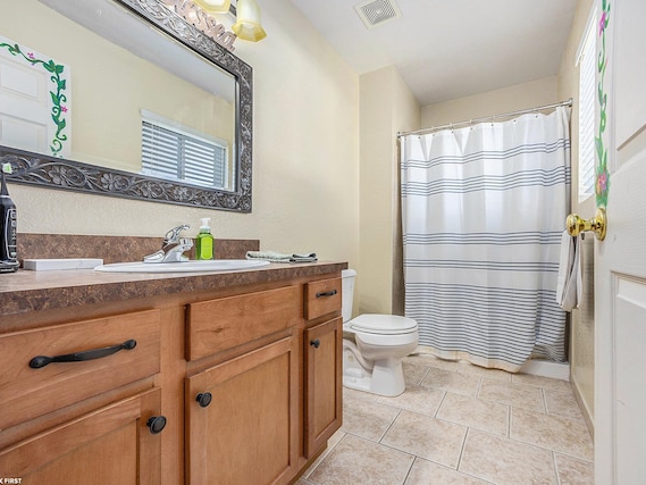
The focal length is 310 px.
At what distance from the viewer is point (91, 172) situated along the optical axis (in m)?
1.05

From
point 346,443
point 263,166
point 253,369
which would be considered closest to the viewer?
point 253,369

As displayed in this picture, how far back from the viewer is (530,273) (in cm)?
210

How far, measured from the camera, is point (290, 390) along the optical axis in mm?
1054

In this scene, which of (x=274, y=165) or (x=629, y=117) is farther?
(x=274, y=165)

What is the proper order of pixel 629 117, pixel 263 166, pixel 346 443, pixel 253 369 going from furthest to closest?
pixel 263 166, pixel 346 443, pixel 253 369, pixel 629 117

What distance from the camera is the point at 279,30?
5.99 ft

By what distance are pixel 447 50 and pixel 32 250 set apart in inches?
104

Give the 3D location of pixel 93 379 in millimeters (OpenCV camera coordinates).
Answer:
(-407, 245, 578)

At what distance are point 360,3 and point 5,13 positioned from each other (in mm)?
1688

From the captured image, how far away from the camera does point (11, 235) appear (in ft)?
2.70

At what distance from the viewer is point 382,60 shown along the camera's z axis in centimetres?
244

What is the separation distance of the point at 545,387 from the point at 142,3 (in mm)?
2890

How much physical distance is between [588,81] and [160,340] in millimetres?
2227

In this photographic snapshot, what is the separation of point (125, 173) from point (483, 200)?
87.5 inches

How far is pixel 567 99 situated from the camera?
6.92 ft

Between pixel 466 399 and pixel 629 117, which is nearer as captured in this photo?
pixel 629 117

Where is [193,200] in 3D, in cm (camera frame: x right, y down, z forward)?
(-55, -18, 136)

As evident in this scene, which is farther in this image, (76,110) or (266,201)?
(266,201)

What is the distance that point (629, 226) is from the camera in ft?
1.65

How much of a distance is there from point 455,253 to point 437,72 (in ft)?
5.00

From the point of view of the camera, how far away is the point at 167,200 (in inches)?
49.7

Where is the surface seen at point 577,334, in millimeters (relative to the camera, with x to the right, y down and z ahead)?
(1516, 547, 1770)
